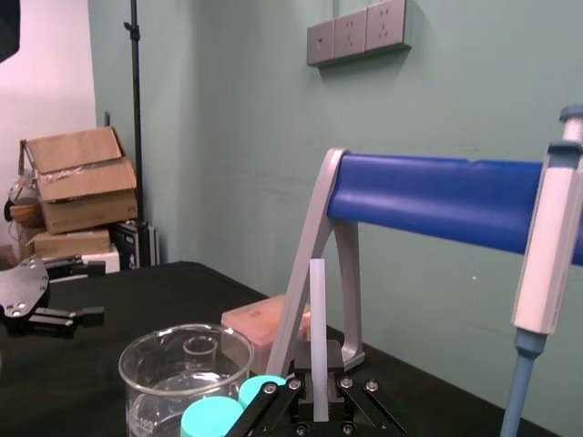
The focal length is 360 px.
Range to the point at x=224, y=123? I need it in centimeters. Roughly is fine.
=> 124 centimeters.
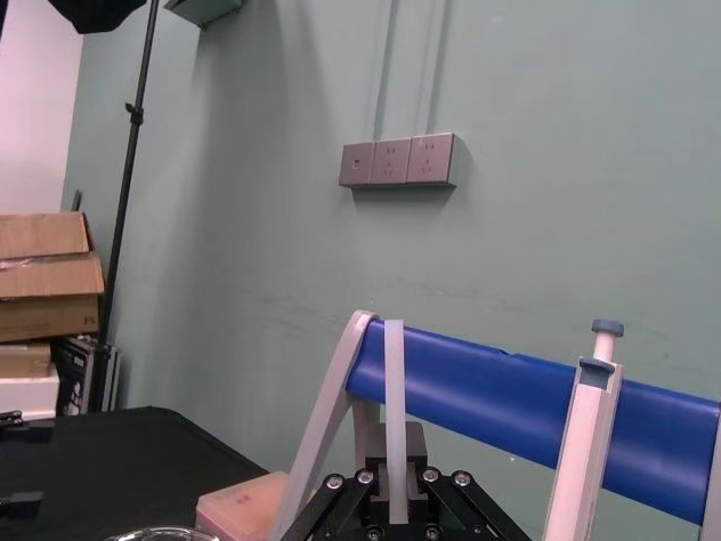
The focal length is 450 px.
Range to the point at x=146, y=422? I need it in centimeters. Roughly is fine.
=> 76 centimeters.
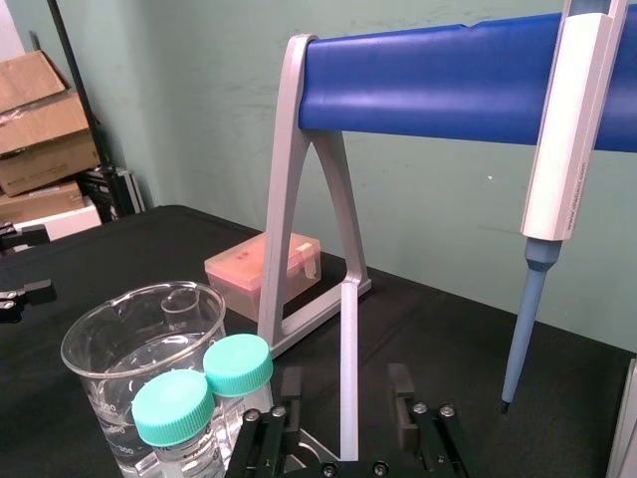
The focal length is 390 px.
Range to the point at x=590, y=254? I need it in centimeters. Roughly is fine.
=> 59 centimeters.
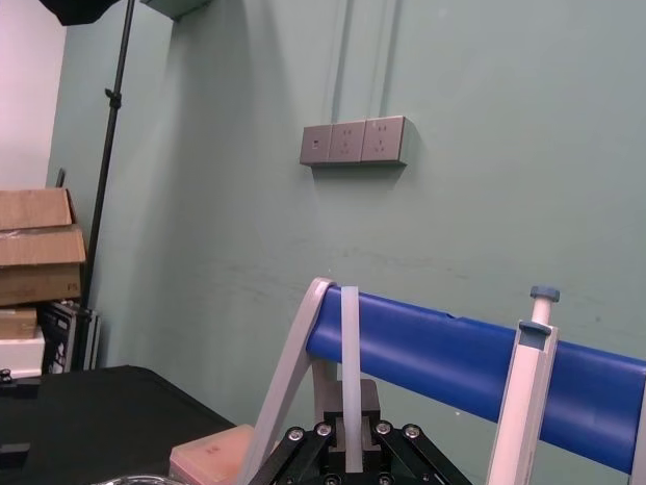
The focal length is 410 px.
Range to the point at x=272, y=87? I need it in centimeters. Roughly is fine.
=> 110 centimeters.
